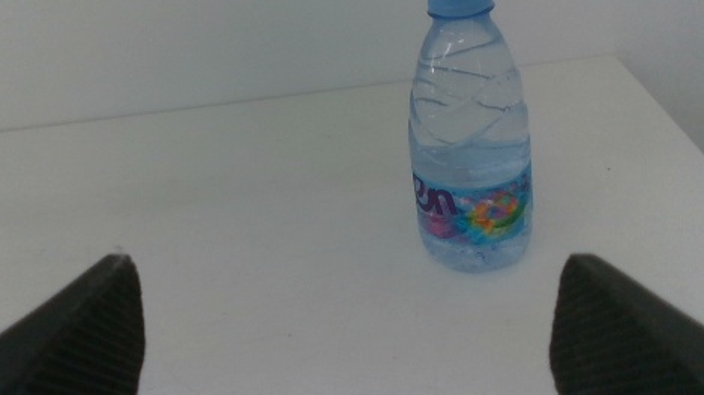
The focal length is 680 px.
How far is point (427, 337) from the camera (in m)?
0.35
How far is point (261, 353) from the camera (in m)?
0.35
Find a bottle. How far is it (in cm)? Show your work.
Location: (470, 155)
Edge pixels: (409, 126), (527, 117)
Apparent span = √((527 - 409)² + (126 - 117)²) = 118 px
True span ≈ 5.9 cm
Depth = focal length × true span / apparent span = 680 × 5.9 / 118 = 34.0 cm
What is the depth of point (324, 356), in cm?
34.5
